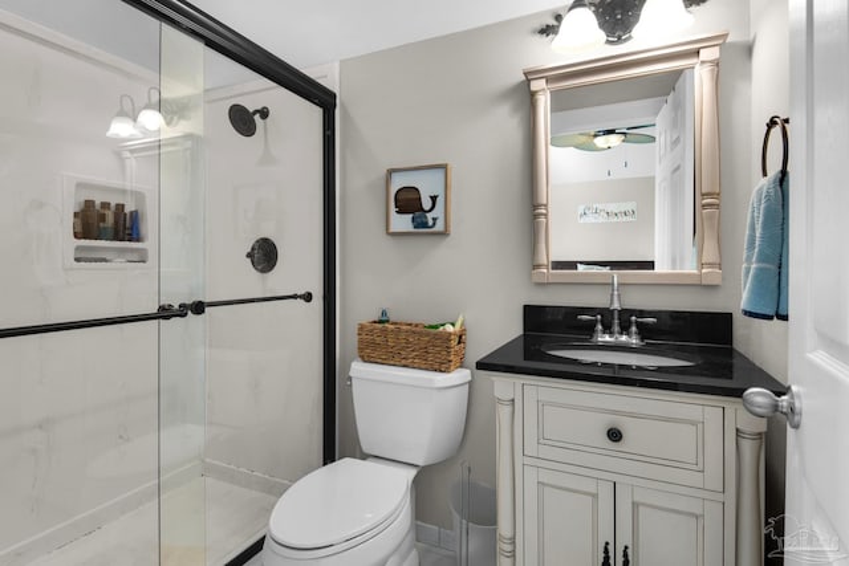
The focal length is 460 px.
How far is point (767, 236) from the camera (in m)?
0.906
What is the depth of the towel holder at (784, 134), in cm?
89.7
